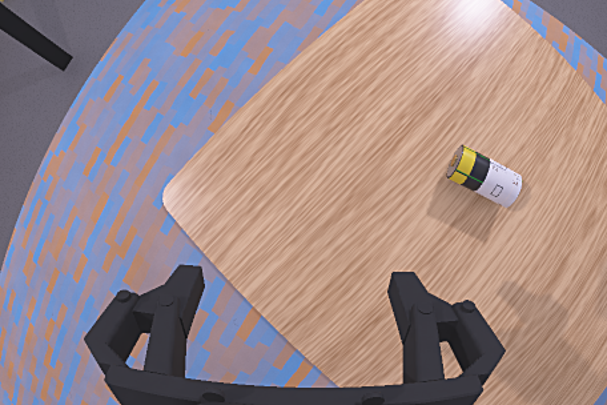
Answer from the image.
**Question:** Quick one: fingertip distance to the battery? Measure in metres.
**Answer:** 0.155 metres

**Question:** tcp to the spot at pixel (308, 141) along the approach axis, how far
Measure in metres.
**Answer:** 0.142 metres

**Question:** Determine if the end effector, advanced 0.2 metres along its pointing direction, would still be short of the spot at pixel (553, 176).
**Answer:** No

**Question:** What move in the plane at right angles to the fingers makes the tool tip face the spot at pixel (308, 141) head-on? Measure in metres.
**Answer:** 0.006 metres right and 0.008 metres up

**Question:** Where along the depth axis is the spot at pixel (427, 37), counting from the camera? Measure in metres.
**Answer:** 0.240 metres

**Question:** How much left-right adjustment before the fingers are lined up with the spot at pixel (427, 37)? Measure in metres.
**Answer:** 0.105 metres right

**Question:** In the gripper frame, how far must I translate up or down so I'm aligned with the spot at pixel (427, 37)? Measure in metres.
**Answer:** 0.089 metres up

